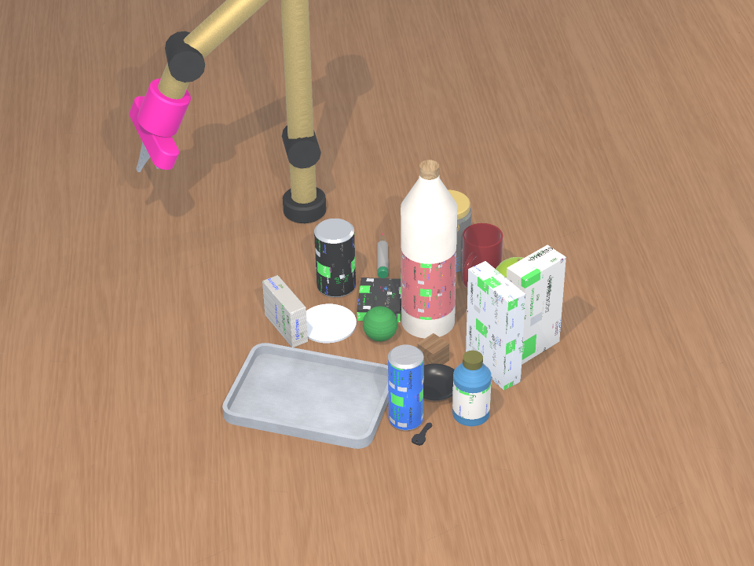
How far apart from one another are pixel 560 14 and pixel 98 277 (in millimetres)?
1228

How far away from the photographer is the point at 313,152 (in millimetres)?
2709

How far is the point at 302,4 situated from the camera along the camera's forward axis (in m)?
2.539

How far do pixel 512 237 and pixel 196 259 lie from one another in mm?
552

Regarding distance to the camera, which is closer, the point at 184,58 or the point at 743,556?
the point at 743,556

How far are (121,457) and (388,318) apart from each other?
477 millimetres

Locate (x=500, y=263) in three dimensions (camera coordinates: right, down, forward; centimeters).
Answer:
(20.4, -3.2, 259.8)

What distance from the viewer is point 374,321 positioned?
8.251 ft

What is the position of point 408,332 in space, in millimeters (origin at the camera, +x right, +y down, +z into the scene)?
(52, 81, 2566)

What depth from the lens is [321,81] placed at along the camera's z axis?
3.162 meters

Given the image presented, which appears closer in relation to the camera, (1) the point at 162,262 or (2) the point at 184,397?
(2) the point at 184,397

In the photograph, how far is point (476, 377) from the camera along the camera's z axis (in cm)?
234.5

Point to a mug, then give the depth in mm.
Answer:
[481, 247], 2587 mm

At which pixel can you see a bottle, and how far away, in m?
[471,390], 2.350 m

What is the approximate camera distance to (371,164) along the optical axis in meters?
2.935

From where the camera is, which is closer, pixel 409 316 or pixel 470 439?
pixel 470 439

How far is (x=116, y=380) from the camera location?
248.9 cm

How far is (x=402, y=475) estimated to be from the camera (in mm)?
2319

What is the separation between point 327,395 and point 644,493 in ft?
1.676
